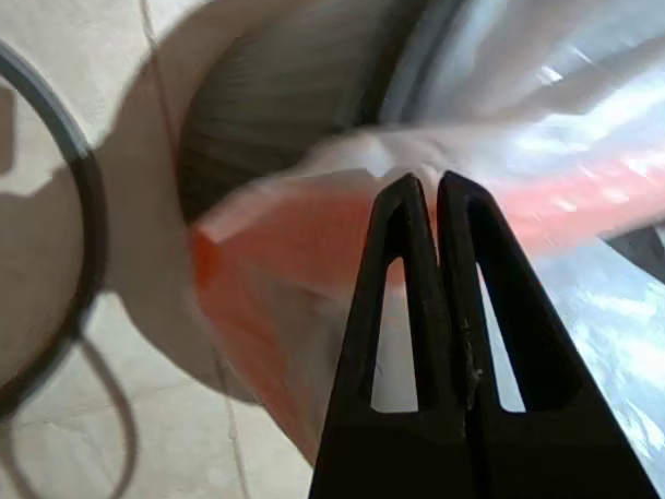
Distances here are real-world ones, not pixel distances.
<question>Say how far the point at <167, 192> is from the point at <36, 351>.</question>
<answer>about 11.9 centimetres</answer>
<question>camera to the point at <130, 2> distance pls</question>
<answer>about 41.4 centimetres</answer>
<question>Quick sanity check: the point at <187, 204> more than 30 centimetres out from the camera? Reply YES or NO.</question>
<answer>YES</answer>
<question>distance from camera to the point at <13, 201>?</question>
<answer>about 41.0 centimetres</answer>
